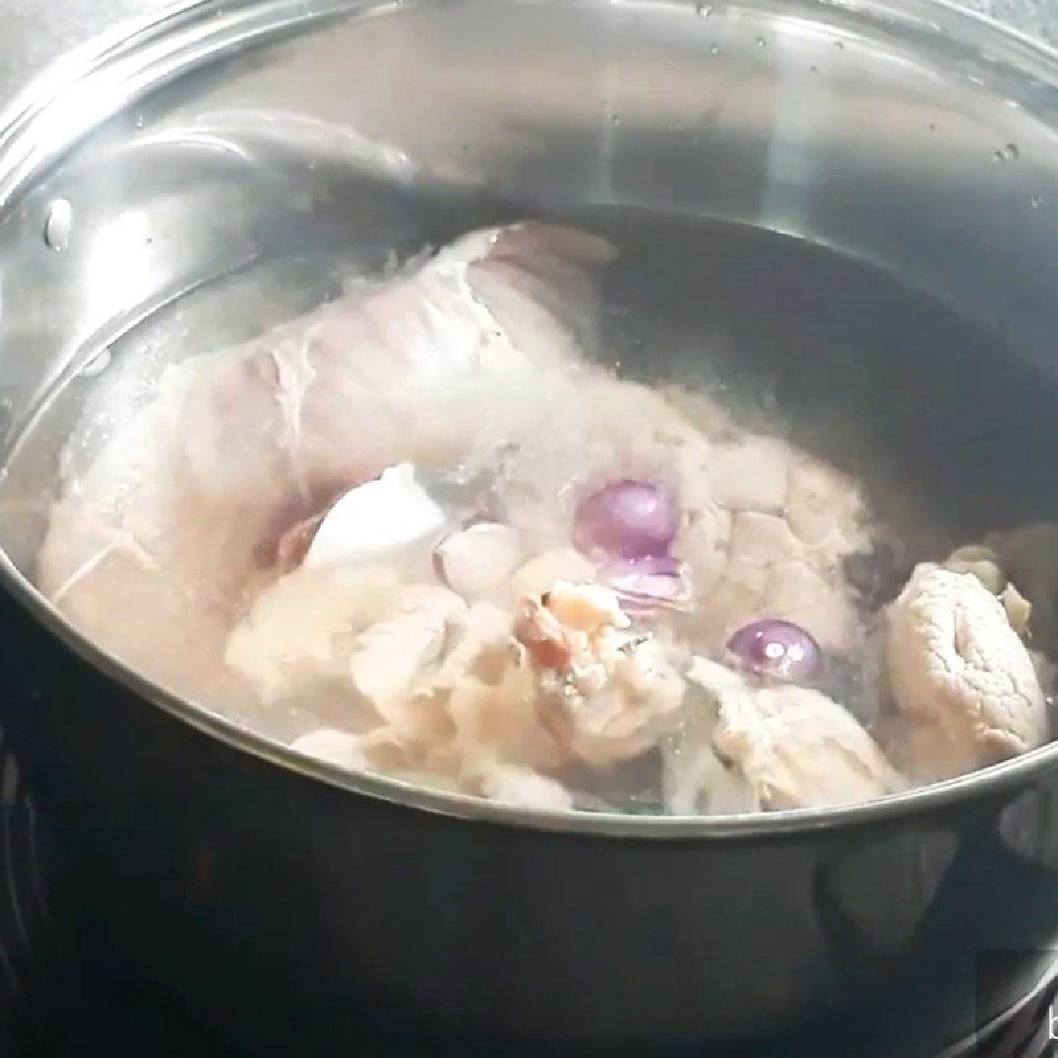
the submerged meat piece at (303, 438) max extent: 7 inches
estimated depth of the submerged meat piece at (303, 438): 25 inches
